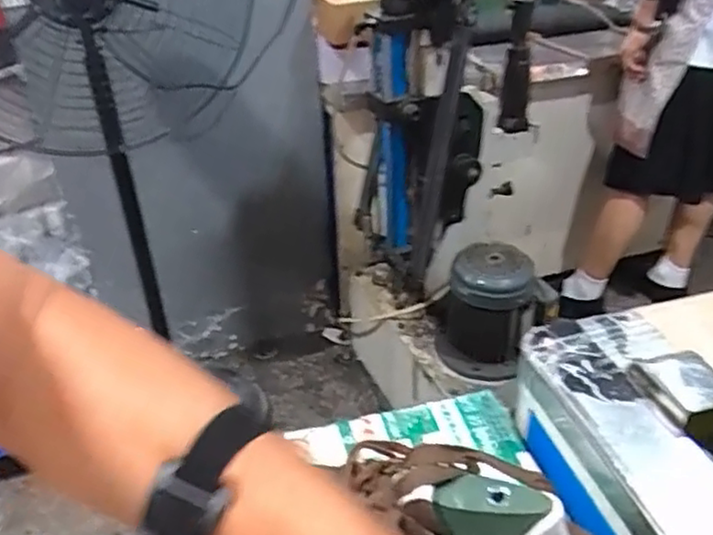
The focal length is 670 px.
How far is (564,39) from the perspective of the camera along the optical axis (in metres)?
1.730

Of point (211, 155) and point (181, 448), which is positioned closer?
point (181, 448)

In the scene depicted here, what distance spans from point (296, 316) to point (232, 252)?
24.8cm

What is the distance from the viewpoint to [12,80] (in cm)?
159.6

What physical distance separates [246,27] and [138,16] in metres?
0.370

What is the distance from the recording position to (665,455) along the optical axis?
52.9 cm

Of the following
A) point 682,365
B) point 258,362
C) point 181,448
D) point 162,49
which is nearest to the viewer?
point 181,448

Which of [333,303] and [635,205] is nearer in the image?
[635,205]

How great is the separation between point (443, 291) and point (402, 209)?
0.657 ft

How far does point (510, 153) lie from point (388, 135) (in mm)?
259

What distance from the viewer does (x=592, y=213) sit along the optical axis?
1716mm

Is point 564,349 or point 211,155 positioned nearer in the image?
point 564,349

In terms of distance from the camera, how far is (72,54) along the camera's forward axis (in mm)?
1094

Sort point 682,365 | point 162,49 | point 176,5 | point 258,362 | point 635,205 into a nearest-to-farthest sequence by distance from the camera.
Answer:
point 682,365
point 176,5
point 162,49
point 635,205
point 258,362

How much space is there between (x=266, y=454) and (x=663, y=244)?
6.224 ft

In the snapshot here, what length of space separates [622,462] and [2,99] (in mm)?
1585

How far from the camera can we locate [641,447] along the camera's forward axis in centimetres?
54.0

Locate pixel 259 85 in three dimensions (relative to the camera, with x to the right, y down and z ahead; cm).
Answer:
(-23.3, -43.8, 161.7)

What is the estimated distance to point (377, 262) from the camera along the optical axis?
5.427ft

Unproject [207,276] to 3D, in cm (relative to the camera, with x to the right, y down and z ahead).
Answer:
(-38.0, 2.2, 171.3)

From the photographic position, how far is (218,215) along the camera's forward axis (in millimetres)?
1703

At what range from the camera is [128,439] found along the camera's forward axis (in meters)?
0.305

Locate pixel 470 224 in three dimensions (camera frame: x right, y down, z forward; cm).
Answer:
(23.6, -8.8, 138.9)
